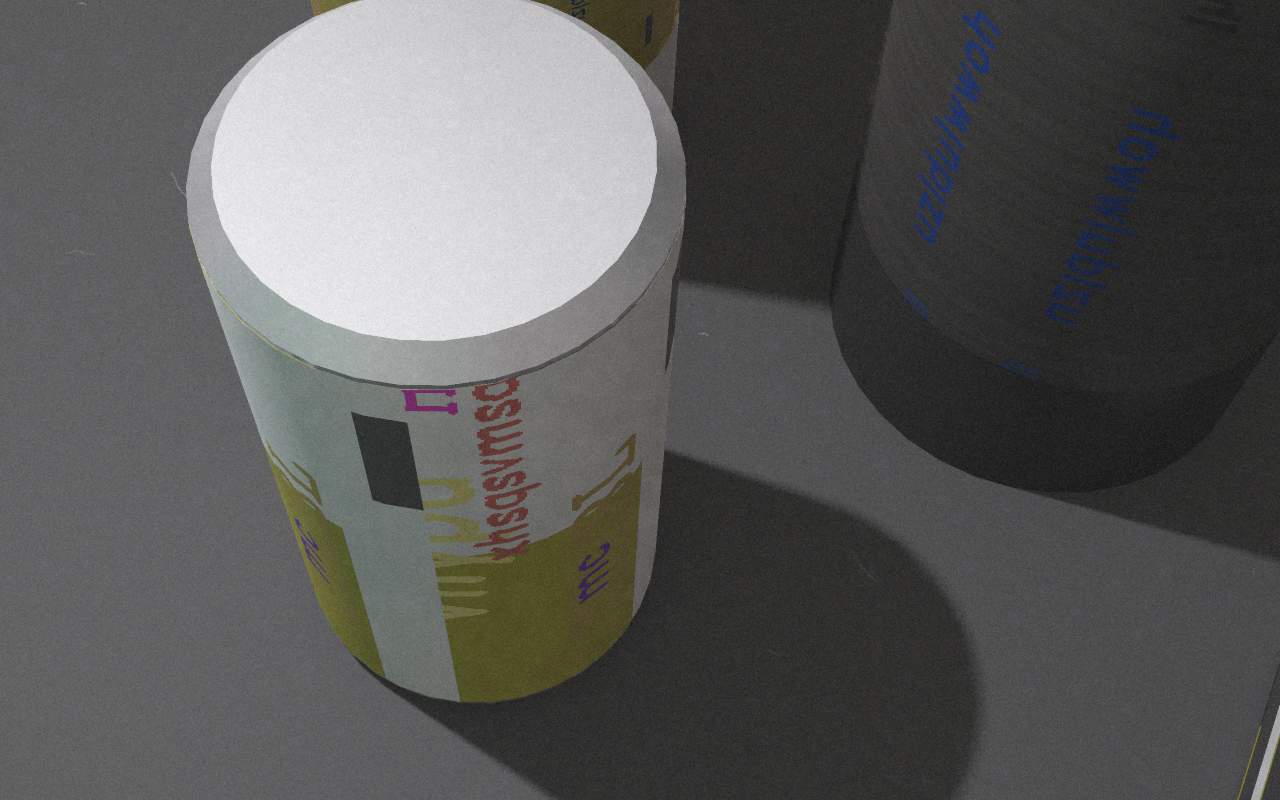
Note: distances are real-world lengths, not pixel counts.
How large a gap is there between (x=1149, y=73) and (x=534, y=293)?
0.092m

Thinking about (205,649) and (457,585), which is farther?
(205,649)

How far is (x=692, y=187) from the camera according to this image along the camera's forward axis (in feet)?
1.208

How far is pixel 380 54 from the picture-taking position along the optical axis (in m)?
0.225

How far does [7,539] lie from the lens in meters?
0.321

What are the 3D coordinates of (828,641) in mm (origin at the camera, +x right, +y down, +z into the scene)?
(36, 46, 315)

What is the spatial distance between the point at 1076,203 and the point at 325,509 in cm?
12.4

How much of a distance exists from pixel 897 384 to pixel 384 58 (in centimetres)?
14.0

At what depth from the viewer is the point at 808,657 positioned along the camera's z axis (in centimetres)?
31.3

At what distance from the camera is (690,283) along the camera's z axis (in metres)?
0.355

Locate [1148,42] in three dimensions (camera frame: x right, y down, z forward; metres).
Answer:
(0.069, -0.048, 0.225)

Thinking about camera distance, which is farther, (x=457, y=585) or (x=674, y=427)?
(x=674, y=427)

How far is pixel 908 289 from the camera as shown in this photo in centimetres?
30.4

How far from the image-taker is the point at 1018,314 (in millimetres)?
286

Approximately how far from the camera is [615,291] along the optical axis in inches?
8.25

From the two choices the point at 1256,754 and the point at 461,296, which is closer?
the point at 461,296
